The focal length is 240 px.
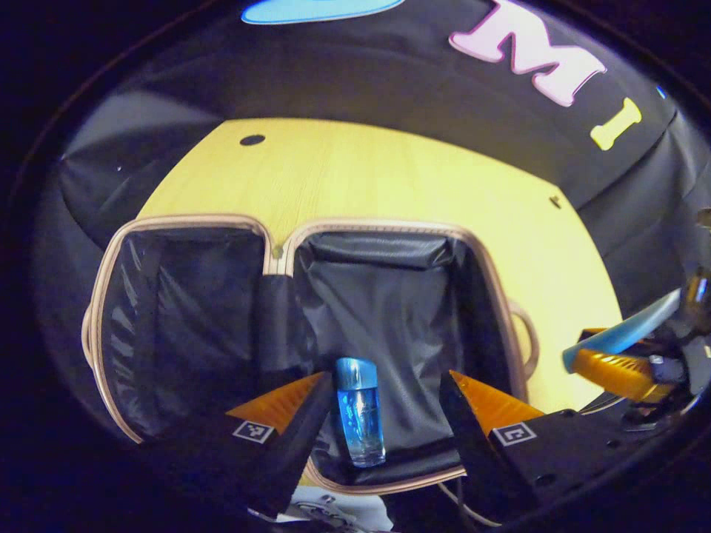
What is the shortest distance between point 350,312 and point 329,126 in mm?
462

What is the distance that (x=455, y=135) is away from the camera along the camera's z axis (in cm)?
46.0

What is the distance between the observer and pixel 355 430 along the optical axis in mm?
154

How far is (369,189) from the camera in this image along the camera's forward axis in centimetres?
37.1

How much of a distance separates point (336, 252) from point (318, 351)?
12.1 centimetres

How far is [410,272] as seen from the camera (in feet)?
0.93

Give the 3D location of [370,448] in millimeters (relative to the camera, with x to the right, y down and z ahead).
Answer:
(4, 174, 146)

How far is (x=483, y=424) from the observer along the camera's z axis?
7.1cm

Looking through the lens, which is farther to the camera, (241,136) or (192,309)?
(241,136)

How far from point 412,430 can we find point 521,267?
343mm

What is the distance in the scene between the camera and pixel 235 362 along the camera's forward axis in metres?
0.20

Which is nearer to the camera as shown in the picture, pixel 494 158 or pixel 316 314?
pixel 316 314

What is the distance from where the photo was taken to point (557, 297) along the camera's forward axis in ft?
1.07

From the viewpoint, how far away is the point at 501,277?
327mm

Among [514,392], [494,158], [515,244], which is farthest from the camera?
[494,158]

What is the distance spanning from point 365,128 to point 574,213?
716 millimetres

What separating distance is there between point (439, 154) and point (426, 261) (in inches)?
14.23

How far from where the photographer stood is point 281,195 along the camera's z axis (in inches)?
13.19

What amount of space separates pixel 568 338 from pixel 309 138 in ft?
2.21

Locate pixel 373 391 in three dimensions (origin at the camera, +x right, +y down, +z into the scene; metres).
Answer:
(0.011, 0.117, 0.174)

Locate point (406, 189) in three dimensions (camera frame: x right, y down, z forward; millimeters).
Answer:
(85, -152, 388)

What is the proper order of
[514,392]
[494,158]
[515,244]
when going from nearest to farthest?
1. [514,392]
2. [515,244]
3. [494,158]

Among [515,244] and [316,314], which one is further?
[515,244]
